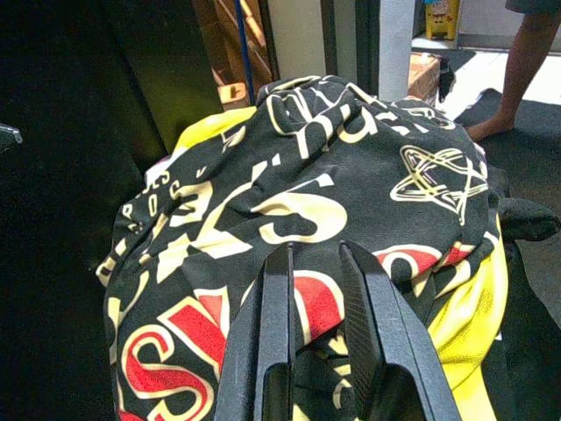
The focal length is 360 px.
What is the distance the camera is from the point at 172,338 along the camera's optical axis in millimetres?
188

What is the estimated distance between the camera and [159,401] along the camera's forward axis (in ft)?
0.640

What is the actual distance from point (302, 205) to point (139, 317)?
0.369ft

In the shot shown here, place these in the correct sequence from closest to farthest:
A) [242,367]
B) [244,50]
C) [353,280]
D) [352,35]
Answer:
[242,367]
[353,280]
[352,35]
[244,50]

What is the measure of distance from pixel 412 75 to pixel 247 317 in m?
1.388

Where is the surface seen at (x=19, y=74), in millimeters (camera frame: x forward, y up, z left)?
(263, 97, 192)

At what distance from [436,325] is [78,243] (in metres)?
0.310

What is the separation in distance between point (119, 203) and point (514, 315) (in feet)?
1.125

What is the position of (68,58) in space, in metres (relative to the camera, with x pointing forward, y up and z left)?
(0.286, 0.119, 0.169)

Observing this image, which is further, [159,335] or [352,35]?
[352,35]

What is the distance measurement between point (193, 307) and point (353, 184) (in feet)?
0.360

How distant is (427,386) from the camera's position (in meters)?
0.062

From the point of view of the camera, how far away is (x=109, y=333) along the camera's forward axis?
0.241 m

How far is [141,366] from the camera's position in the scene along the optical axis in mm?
197

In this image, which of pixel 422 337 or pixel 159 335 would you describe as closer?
pixel 422 337

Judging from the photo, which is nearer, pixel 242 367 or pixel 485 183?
pixel 242 367

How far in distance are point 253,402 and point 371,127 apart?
0.601 feet

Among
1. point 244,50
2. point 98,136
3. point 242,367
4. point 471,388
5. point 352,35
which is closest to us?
point 242,367

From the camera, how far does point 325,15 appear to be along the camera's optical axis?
86.1 centimetres

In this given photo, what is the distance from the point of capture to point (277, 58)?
1070 millimetres

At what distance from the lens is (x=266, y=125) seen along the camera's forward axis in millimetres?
228

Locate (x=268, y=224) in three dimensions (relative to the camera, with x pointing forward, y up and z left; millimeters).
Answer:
(195, -10, 6)

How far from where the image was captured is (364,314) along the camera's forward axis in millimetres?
78
